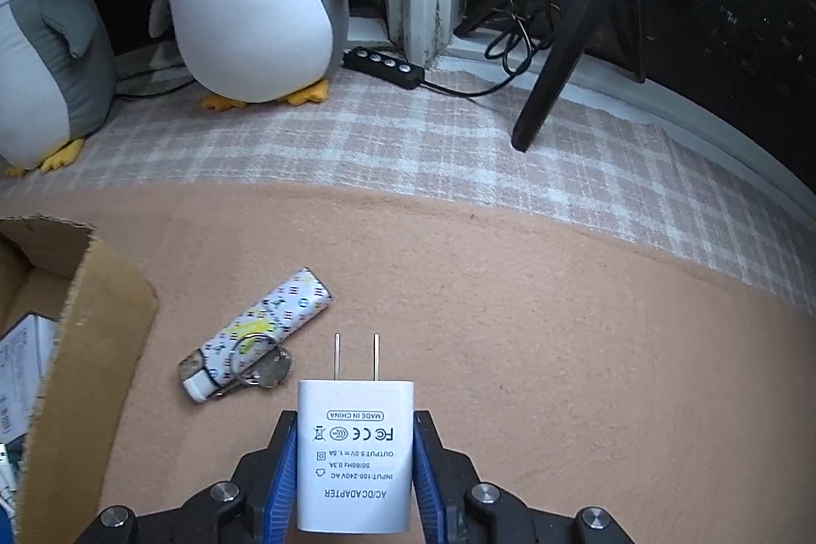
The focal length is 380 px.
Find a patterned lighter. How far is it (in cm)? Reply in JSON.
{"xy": [299, 297], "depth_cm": 17.3}
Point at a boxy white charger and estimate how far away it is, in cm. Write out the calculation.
Location: (353, 425)
Edge pixels: (298, 433), (412, 434)
Size in the image = √((412 - 298)² + (434 - 433)²) = 114 px
Real size ≈ 3.4 cm
Distance from the camera = focal length × real size / size in the image = 380 × 3.4 / 114 = 11.3 cm
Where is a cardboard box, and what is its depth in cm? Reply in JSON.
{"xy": [37, 264], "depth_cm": 20.3}
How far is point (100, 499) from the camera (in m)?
0.153
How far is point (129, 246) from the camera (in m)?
0.208
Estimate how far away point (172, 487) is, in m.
0.156
